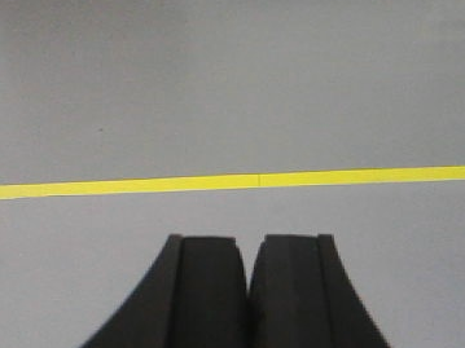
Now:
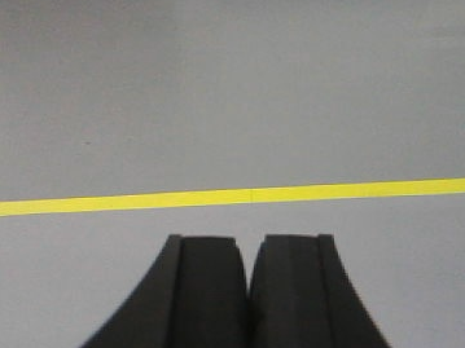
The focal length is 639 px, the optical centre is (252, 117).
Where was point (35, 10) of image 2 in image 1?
[48, 4]
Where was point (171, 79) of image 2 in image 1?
[181, 70]
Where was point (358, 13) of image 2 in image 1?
[364, 7]
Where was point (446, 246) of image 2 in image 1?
[447, 230]
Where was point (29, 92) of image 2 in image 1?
[42, 82]
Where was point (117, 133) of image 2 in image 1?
[128, 121]
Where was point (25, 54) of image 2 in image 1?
[38, 46]
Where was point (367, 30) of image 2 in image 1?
[373, 24]
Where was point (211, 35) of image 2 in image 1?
[220, 28]
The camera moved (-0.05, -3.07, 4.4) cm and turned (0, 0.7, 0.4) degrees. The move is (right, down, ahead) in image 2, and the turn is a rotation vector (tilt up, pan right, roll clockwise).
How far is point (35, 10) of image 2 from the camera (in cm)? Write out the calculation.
In image 1: (48, 4)
Lens distortion: small
With the camera's turn undone = (48, 4) rotated by (0, -0.7, -0.4) degrees = (39, 5)
Shift in y = 5 - 10 = -5 px, too small to triangulate
Depth: about 260.5 cm
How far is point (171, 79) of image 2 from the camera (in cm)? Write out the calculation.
In image 1: (181, 70)
Lens distortion: small
With the camera's turn undone = (181, 70) rotated by (0, -0.7, -0.4) degrees = (173, 70)
Shift in y = 70 - 79 = -9 px, too small to triangulate
Depth: about 204.5 cm
